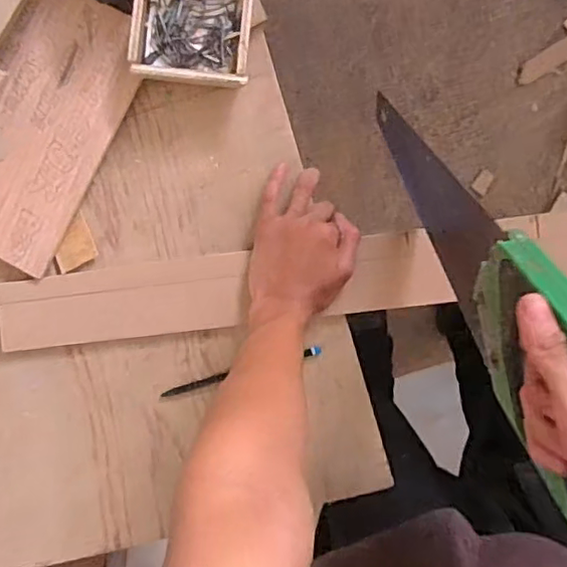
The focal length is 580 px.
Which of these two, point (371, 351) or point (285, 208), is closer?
point (285, 208)

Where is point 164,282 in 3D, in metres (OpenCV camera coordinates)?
(-0.124, -0.003, 0.591)

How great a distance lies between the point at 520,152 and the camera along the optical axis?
1279mm

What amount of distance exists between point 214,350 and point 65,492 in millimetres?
221

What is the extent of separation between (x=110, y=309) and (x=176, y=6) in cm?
31.0

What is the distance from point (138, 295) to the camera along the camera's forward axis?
595 millimetres

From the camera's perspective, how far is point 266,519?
305mm

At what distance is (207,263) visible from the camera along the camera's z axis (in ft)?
1.92

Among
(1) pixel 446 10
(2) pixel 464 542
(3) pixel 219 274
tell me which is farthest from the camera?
(1) pixel 446 10

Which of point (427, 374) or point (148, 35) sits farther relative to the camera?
point (427, 374)

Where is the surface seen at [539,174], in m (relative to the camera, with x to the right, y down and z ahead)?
(0.543, -0.242, 1.283)

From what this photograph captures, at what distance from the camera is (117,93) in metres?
0.55

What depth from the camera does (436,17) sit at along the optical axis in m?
1.24

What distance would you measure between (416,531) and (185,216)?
0.34 meters

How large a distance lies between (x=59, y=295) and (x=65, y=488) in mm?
205

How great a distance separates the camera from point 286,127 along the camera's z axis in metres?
0.57

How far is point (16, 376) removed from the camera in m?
0.61

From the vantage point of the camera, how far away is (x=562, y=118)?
49.74 inches

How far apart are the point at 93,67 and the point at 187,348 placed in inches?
11.77

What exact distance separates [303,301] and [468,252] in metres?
0.15

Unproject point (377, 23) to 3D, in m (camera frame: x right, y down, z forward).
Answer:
(0.208, -0.584, 1.252)

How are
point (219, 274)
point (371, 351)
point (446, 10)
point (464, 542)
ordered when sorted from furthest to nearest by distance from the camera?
1. point (446, 10)
2. point (371, 351)
3. point (219, 274)
4. point (464, 542)

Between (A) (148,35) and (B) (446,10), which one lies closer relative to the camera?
(A) (148,35)
